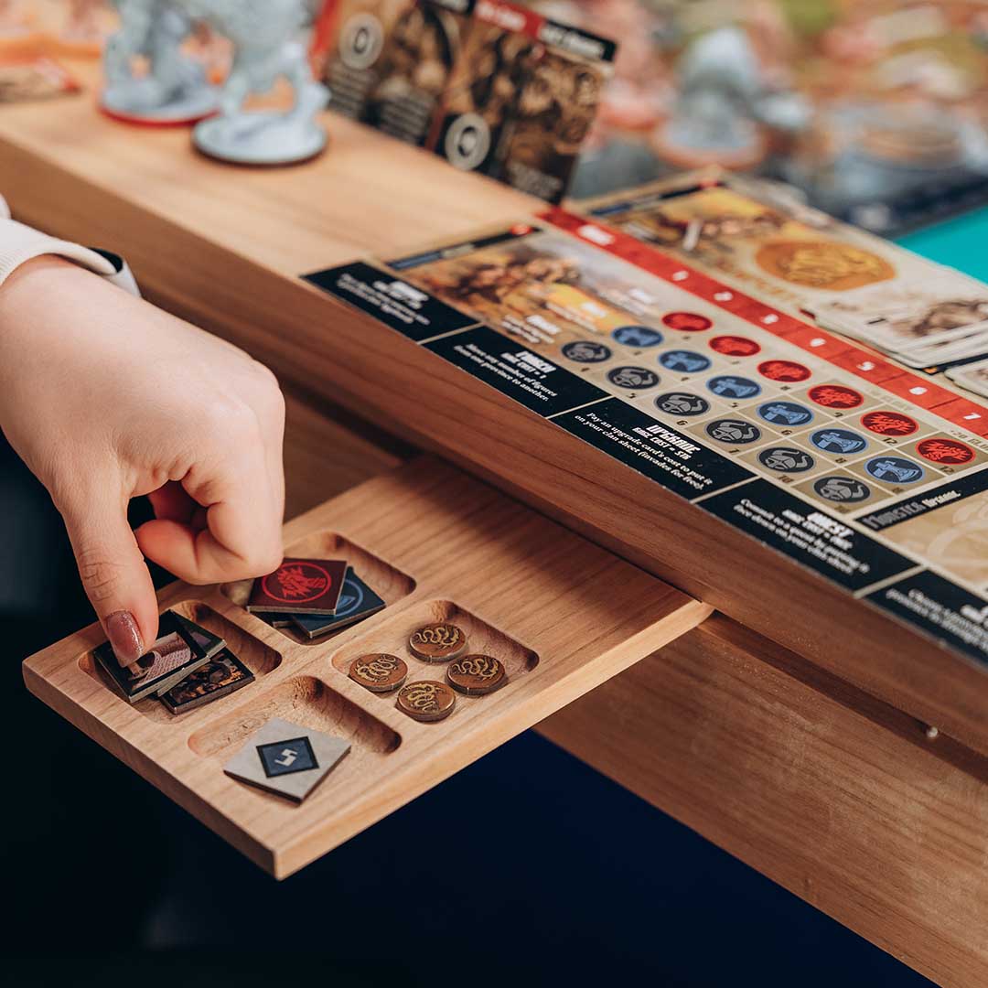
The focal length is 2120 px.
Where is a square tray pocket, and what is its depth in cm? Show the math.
Position in the image: (299, 712)
Endpoints: (188, 739), (396, 731)
Apparent span = sqrt((396 - 188)**2 + (739 - 731)**2) = 208 px
Actual span ~ 6.5 cm
Distance = focal length * actual span / apparent span = 2120 * 6.5 / 208 = 66.2 cm
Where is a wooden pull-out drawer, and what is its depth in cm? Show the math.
Position in the image: (310, 686)
Endpoints: (118, 755), (631, 567)
Apparent span = sqrt((631 - 118)**2 + (755 - 567)**2) = 546 px
Actual span ~ 17.8 cm
Distance = focal length * actual span / apparent span = 2120 * 17.8 / 546 = 69.1 cm
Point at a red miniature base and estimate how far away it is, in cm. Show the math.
Position in the image: (150, 122)
Endpoints: (100, 112), (213, 115)
Apparent span = sqrt((213 - 100)**2 + (115 - 112)**2) = 113 px
Actual span ~ 5.3 cm
Distance = focal length * actual span / apparent span = 2120 * 5.3 / 113 = 99.4 cm
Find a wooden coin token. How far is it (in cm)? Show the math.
Position in the image: (426, 700)
Endpoints: (398, 699), (456, 702)
Apparent span = sqrt((456 - 398)**2 + (702 - 699)**2) = 58 px
Actual span ~ 1.8 cm
Distance = focal length * actual span / apparent span = 2120 * 1.8 / 58 = 65.8 cm
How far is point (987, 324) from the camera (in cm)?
80.5
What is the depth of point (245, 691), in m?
0.67
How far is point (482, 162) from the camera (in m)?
0.93
